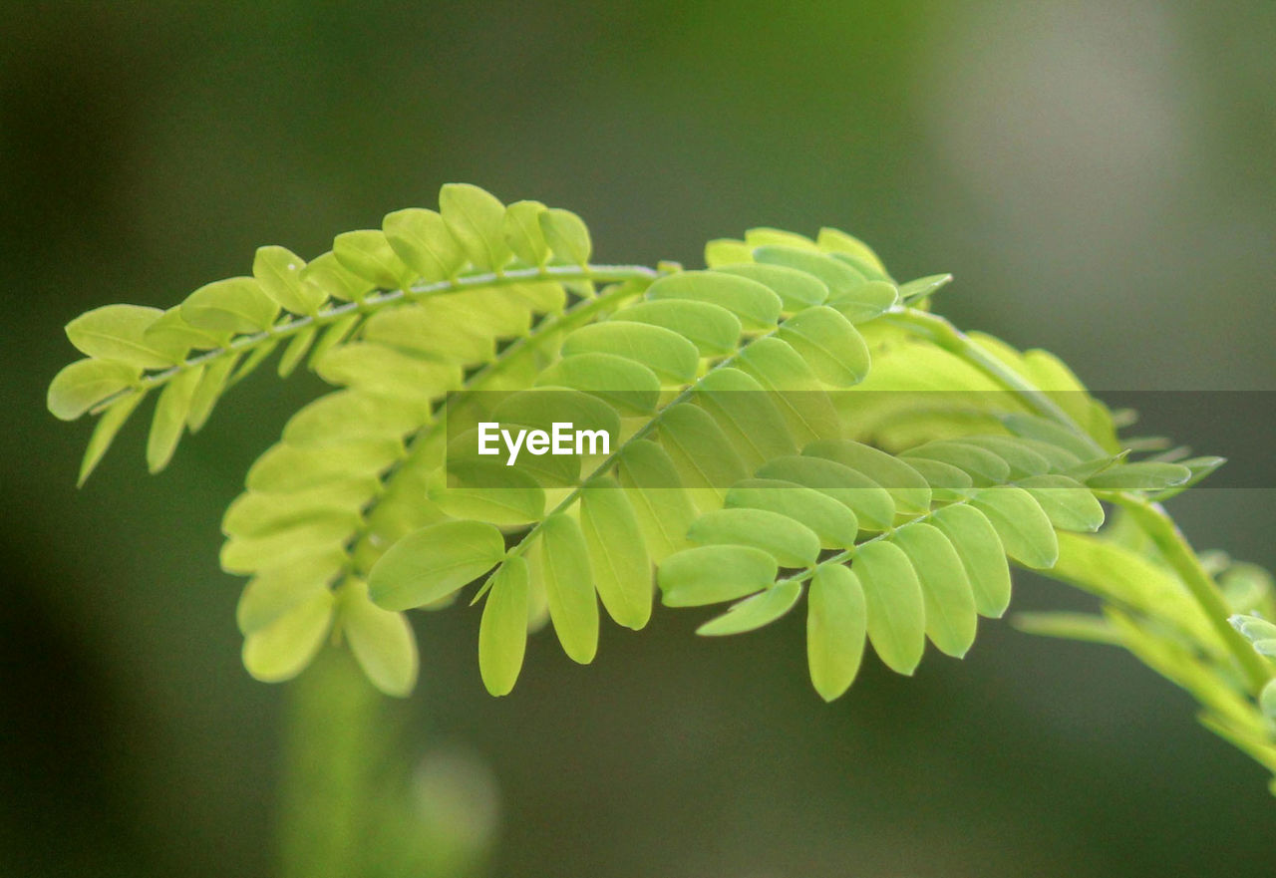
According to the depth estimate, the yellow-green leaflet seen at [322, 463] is 11.6 cm from the camera.
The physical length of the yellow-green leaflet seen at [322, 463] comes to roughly 1.2 cm.
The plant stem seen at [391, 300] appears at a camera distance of 10.3 cm.
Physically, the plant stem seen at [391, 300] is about 4.2 cm in length.
